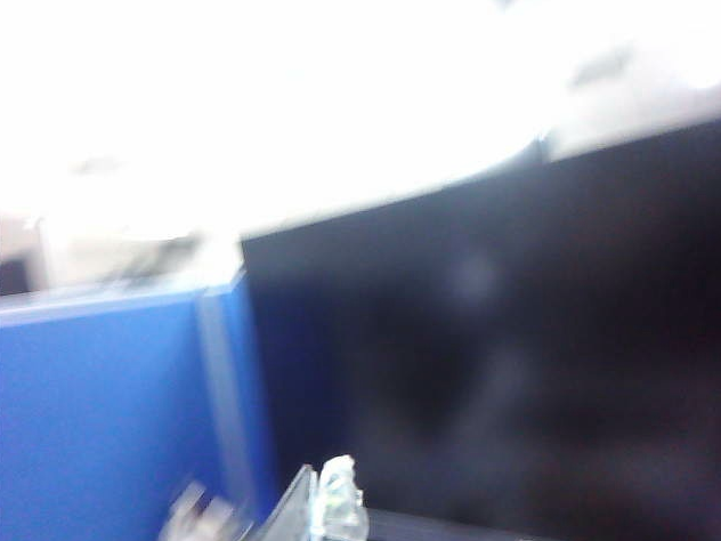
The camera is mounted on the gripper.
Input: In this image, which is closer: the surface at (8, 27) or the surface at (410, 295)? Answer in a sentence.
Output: The surface at (410, 295) is nearer.
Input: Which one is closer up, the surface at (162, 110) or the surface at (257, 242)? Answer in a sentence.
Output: The surface at (257, 242) is closer.
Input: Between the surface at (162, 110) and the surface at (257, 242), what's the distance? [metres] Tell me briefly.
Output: approx 2.579 meters
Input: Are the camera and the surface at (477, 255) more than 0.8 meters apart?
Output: no
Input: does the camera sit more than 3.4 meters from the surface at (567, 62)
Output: no
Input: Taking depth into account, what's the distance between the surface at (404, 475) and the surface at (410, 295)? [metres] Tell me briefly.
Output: Estimated: 0.196 meters.
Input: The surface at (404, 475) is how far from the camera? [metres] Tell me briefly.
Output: Close to 0.546 meters.
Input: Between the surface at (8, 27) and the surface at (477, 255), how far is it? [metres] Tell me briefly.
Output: Approximately 2.686 meters.
